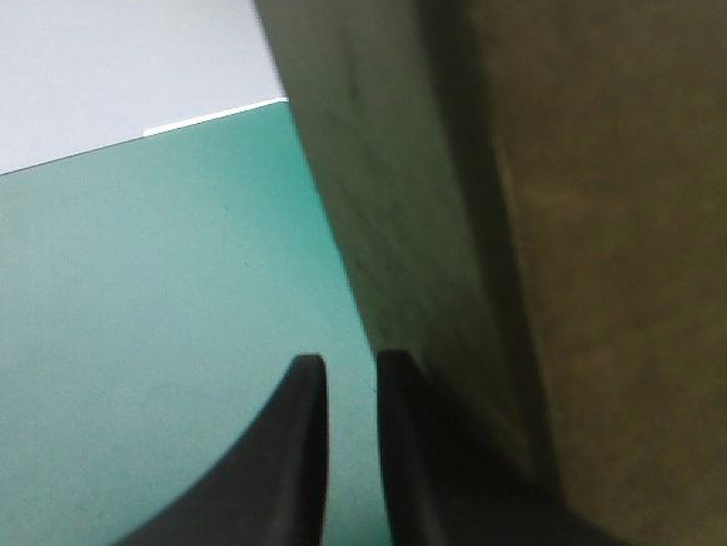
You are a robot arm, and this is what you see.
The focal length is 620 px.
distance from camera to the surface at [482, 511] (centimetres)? Around 6.9 cm.
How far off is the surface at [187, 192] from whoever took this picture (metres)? 0.676 m from the camera.
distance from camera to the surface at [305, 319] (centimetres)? 59.3 cm.
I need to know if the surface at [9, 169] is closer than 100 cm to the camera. yes
